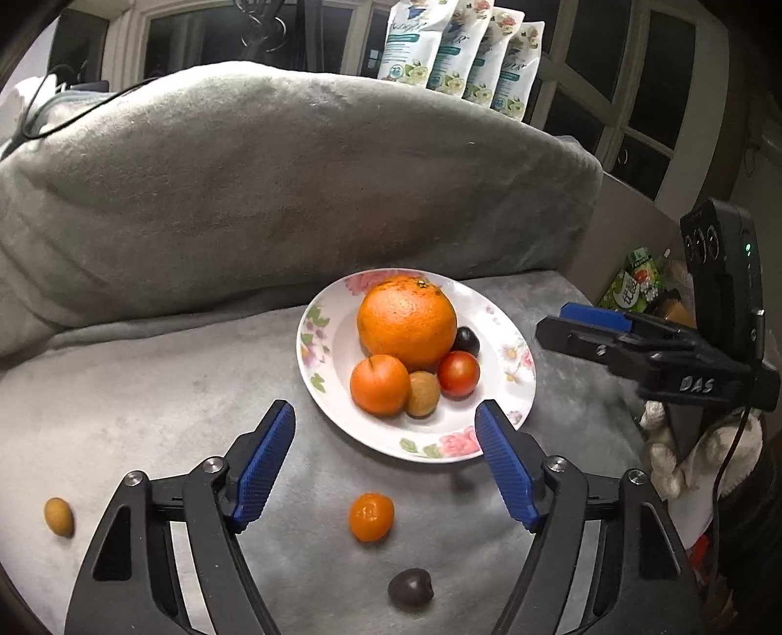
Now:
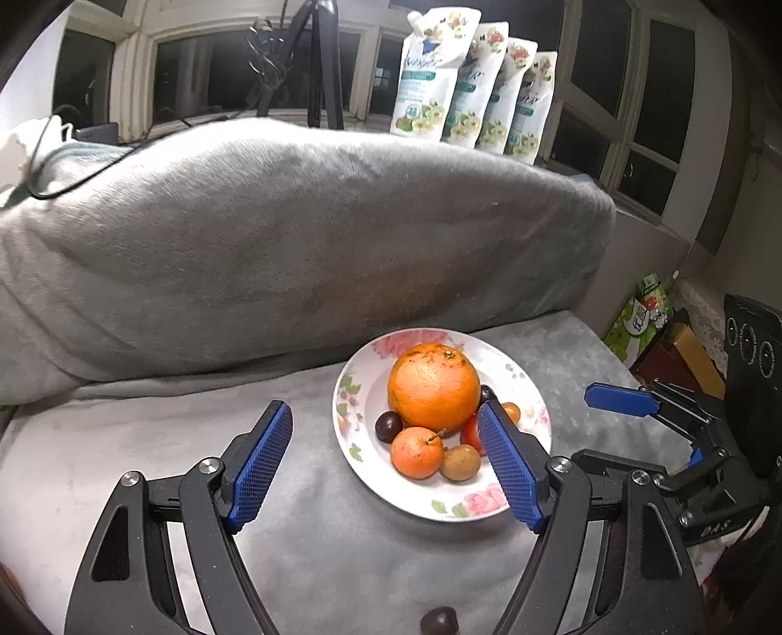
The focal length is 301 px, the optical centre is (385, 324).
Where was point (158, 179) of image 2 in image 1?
[140, 110]
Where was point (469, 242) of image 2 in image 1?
[445, 180]
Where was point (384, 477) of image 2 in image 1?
[350, 412]
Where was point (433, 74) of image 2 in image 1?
[417, 36]
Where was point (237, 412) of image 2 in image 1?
[205, 349]
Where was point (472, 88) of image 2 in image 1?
[456, 51]
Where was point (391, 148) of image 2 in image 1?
[364, 83]
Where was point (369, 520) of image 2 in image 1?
[332, 463]
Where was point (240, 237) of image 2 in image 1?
[212, 160]
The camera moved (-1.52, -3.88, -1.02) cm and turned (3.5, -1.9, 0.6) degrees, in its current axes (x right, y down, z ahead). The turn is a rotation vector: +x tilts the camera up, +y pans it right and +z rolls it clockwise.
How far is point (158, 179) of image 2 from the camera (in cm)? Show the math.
Match in image 1: (140, 110)
Lens distortion: too large to triangulate
Depth by eye ≈ 12.4 cm
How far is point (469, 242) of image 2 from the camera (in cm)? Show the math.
Match in image 1: (445, 180)
Lens distortion: too large to triangulate
Depth by eye ≈ 25.1 cm
